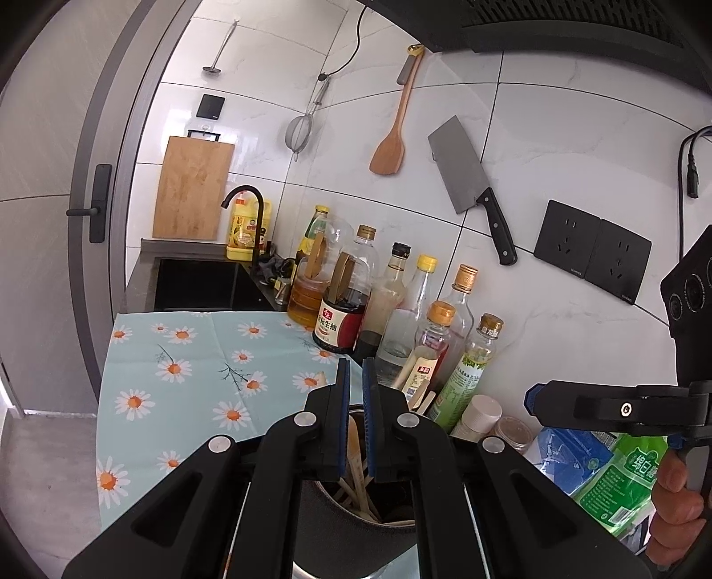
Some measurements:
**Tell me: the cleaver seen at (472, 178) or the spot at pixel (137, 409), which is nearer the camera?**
spot at pixel (137, 409)

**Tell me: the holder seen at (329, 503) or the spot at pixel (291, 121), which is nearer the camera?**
holder seen at (329, 503)

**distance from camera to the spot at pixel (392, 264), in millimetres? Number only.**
486

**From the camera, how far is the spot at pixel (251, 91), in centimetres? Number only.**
73.6

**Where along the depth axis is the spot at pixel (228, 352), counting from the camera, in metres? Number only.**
0.449

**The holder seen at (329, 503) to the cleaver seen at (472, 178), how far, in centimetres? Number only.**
46.4

